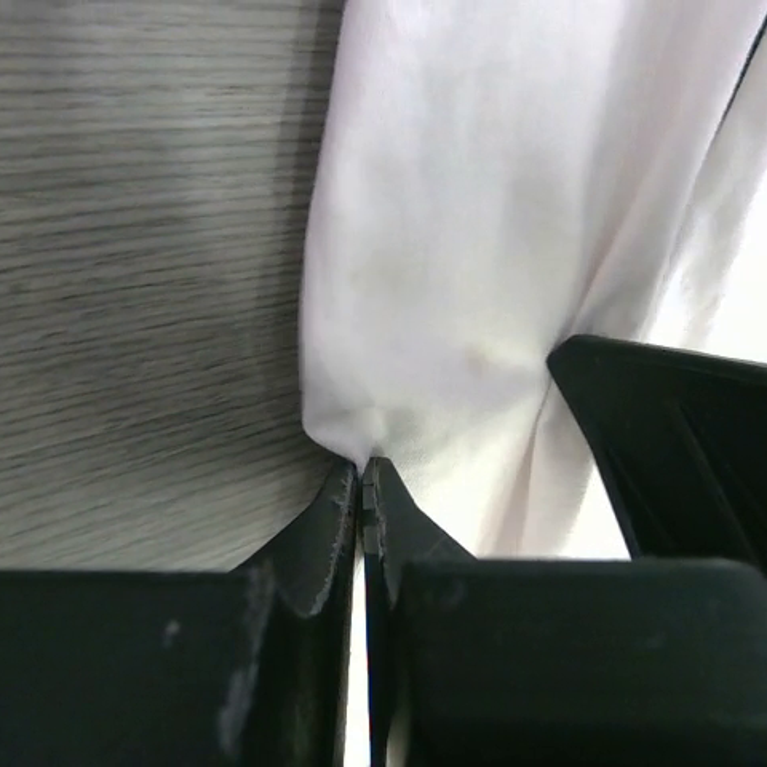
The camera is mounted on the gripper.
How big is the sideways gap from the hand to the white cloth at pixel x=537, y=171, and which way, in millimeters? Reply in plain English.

Should be 40 mm to the right.

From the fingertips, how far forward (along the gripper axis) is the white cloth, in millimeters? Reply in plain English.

Looks like 44 mm.

